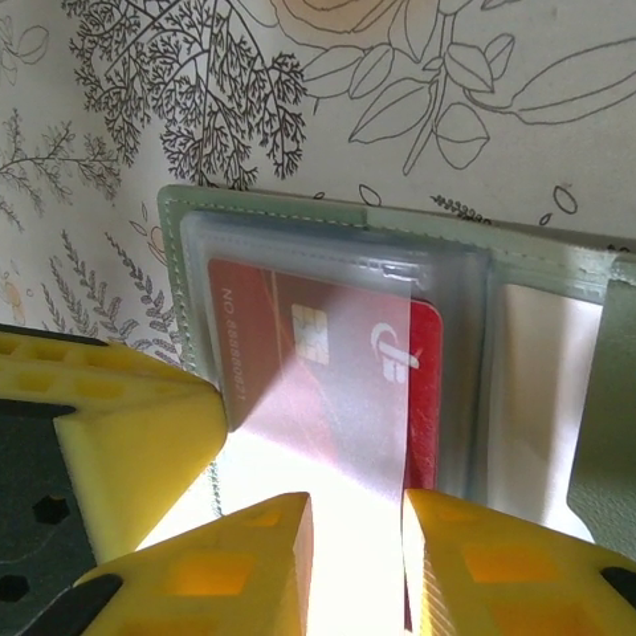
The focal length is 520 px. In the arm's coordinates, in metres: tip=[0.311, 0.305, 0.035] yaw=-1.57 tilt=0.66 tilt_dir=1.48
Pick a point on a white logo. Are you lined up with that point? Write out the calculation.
White logo: at (394, 358)
Spot straight below the gripper: (392, 482)
Gap right in the image: about 0.000 m
Gap up in the image: about 0.028 m
Image right, in the arm's axes = (cos(yaw), sin(yaw)) = (cos(-1.57), sin(-1.57)) = (0.001, -1.000)
Image up, in the arm's axes = (-sin(yaw), cos(yaw)) = (1.000, 0.001)
Move = gap right * image right + gap up * image up = 0.000 * (0.001, -1.000) + 0.028 * (1.000, 0.001) = (0.028, 0.000) m
Target = tip + move = (0.311, 0.305) + (0.028, 0.000) = (0.339, 0.305) m
Length of the move = sqrt(0.028^2 + 0.000^2) = 0.028 m
Lined up (within 0.02 m)? 0.028 >= 0.02, so no
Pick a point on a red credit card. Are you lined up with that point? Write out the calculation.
Red credit card: at (302, 334)
Spot straight below the gripper: (392, 482)
Gap right in the image: about -0.021 m
Gap up in the image: about 0.027 m
Image right, in the arm's axes = (cos(yaw), sin(yaw)) = (cos(-1.57), sin(-1.57)) = (0.001, -1.000)
Image up, in the arm's axes = (-sin(yaw), cos(yaw)) = (1.000, 0.001)
Move = gap right * image right + gap up * image up = -0.021 * (0.001, -1.000) + 0.027 * (1.000, 0.001) = (0.027, 0.021) m
Target = tip + move = (0.311, 0.305) + (0.027, 0.021) = (0.338, 0.326) m
Length of the move = sqrt(0.027^2 + 0.021^2) = 0.034 m
Lined up (within 0.02 m)? 0.034 >= 0.02, so no
